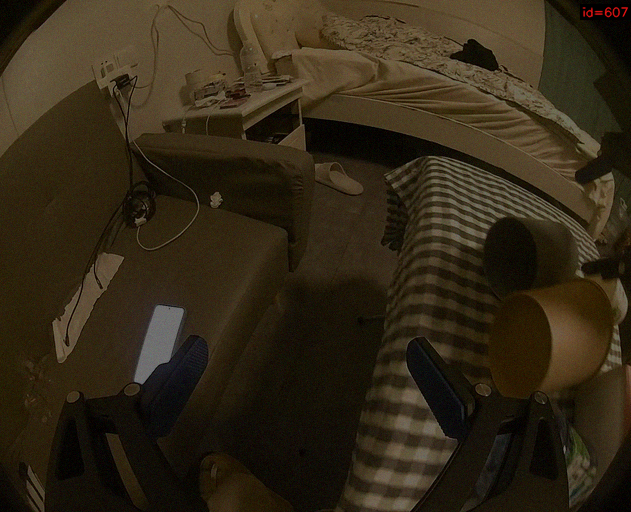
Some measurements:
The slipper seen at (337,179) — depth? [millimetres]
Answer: 1043 mm
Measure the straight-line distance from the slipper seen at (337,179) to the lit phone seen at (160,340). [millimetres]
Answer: 955 mm
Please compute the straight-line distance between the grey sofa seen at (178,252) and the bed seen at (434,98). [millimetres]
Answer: 1093 mm
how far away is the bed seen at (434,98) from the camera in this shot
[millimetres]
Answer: 724 mm
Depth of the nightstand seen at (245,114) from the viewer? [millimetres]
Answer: 581 mm
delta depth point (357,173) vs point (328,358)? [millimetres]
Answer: 475 mm
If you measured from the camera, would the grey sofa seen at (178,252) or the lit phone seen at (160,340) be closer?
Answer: the lit phone
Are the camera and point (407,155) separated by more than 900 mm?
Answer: yes
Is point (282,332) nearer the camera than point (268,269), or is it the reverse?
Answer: point (268,269)
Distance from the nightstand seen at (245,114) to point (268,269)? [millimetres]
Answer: 467 mm
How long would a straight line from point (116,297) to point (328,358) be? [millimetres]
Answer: 570 mm
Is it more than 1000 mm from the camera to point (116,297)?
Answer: no
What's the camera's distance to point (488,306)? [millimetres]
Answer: 161 mm
